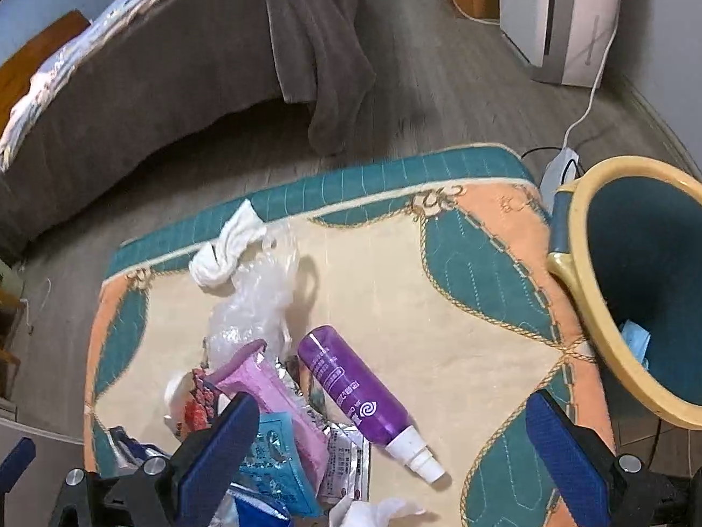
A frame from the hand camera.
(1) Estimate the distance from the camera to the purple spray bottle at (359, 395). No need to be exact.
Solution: The camera is 8 inches from the purple spray bottle at (359, 395).
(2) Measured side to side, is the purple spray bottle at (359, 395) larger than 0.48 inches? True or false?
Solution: True.
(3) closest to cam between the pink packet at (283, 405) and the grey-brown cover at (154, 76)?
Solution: Going with the pink packet.
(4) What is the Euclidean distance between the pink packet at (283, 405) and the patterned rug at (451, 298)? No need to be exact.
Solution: I get 5 inches.
